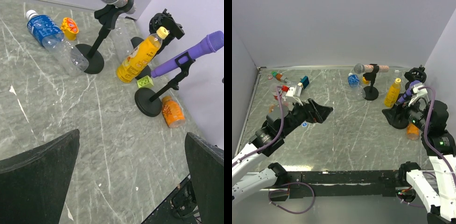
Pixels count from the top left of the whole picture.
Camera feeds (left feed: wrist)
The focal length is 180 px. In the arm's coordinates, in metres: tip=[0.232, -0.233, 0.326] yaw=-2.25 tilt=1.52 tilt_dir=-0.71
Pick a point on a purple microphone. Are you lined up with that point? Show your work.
Purple microphone: at (192, 53)
Going straight down, the gripper lands at: (43, 195)
Offset right in the image ≈ 0.217 m
Offset up in the image ≈ 0.347 m
Image right, in the arm's axes = (cos(yaw), sin(yaw)) = (cos(-2.25), sin(-2.25)) = (-0.628, -0.778)
Image up, in the arm's axes = (-sin(yaw), cos(yaw)) = (0.778, -0.628)
Move = offset right × image right + offset up × image up = 0.217 × (-0.628, -0.778) + 0.347 × (0.778, -0.628) = (0.134, -0.387) m
New position = tip + move = (0.232, -0.233) + (0.134, -0.387) = (0.366, -0.620) m
Distance to move = √(0.134² + (-0.387)²) = 0.410 m
Lined up (within 0.02 m)? 0.410 ≥ 0.02, so no
